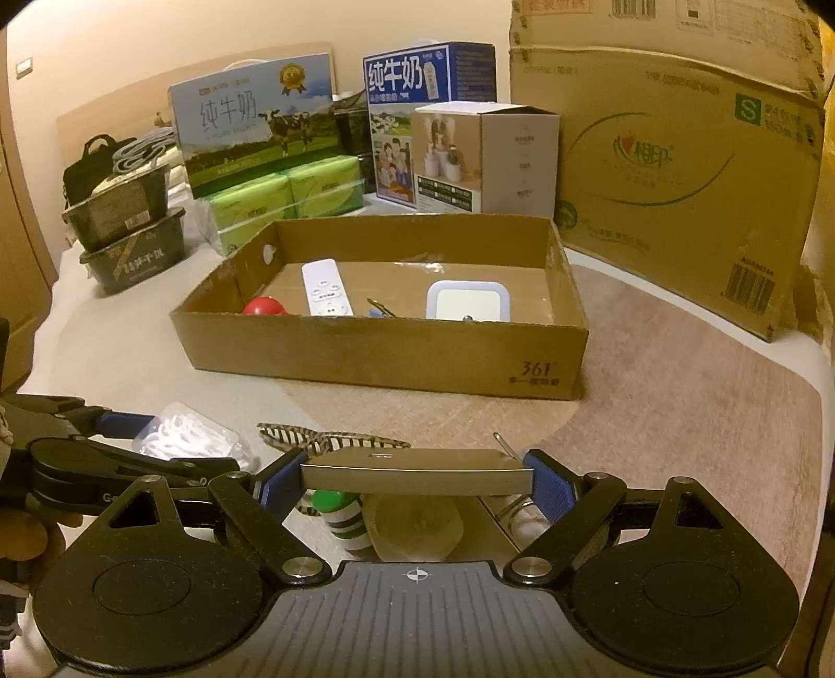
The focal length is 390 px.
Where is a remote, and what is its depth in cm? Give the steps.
Location: (323, 283)
Opposite edges: (307, 294), (343, 285)
Size in the image = √((343 - 307)² + (294 - 285)²) = 37 px
Actual size ≈ 3.8 cm
Depth = focal length × actual size / size in the image = 390 × 3.8 / 37 = 40.1 cm
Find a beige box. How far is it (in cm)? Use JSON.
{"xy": [488, 158], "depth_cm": 36.2}
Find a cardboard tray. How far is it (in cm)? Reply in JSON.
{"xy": [390, 257], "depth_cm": 45.0}
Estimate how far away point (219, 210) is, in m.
0.482
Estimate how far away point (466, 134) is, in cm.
35.4
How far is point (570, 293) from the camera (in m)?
0.280
